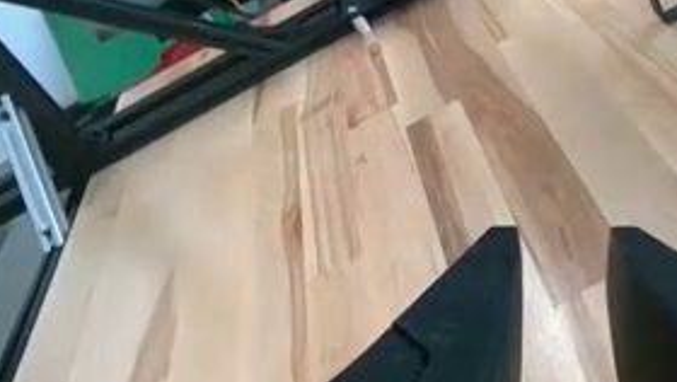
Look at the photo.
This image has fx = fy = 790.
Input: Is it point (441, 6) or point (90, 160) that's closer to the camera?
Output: point (441, 6)
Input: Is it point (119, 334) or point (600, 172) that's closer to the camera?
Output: point (600, 172)
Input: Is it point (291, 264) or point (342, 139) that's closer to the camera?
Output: point (291, 264)
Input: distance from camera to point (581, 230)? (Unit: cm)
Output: 39.5
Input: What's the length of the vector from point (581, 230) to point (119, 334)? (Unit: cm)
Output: 32.8
